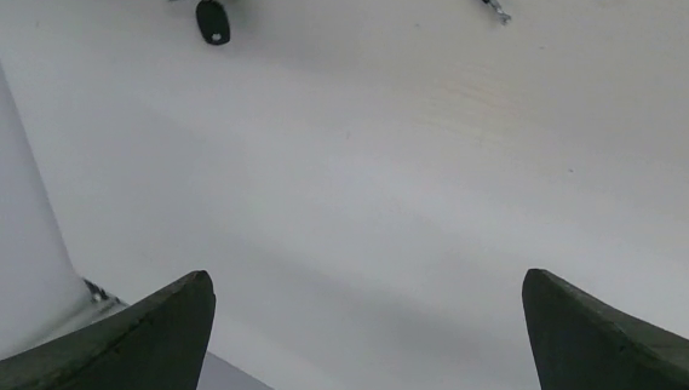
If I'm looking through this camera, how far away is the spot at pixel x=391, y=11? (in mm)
295 mm.
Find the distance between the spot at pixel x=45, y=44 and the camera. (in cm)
49.4 cm.
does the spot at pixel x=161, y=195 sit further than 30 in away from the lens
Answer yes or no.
No.
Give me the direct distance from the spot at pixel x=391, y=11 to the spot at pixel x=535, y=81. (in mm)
89 mm.
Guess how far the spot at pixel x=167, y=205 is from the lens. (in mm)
515 mm.
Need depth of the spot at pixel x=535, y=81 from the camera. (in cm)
26.9 cm.
